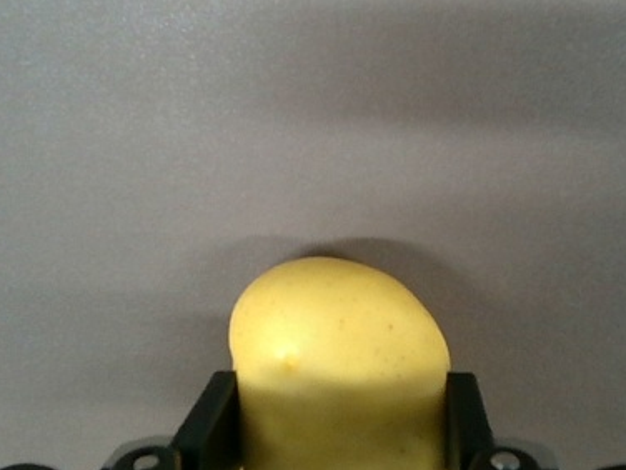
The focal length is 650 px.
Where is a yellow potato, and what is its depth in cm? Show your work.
Position in the image: (340, 357)
Opposite edges: (242, 420), (443, 420)
Span in the image = 443 - 242 = 201 px
Physical span ~ 4.4 cm
Distance from the camera = focal length * physical span / span in the image = 650 * 4.4 / 201 = 14.2 cm
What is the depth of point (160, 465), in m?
0.115
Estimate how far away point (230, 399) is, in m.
0.146
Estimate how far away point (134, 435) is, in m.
0.176
